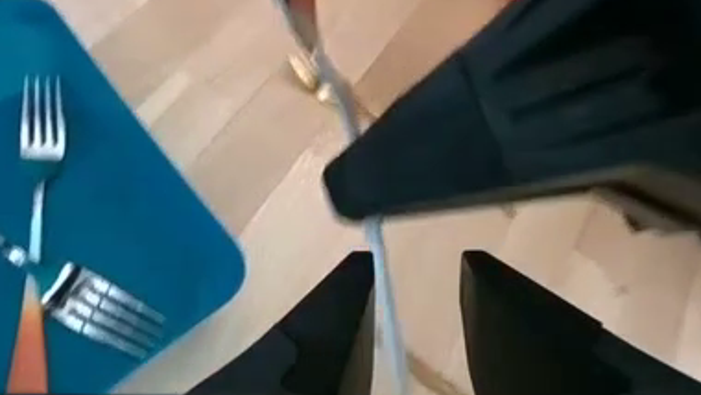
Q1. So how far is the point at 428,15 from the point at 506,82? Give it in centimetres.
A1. ~36.6 cm

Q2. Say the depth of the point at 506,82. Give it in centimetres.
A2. ~11.2 cm

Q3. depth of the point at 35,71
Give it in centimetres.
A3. ~32.4 cm

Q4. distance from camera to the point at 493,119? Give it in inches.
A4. ~4.4 in

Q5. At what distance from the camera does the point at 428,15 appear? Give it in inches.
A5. ~18.0 in

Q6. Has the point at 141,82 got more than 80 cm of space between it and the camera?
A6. no

